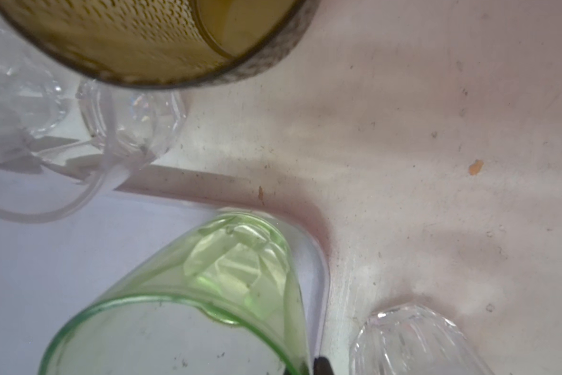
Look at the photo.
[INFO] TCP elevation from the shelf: 8.3 cm
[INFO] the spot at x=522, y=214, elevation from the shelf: 0.0 cm
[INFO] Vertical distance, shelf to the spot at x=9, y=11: 9.6 cm
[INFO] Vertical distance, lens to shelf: 16.1 cm
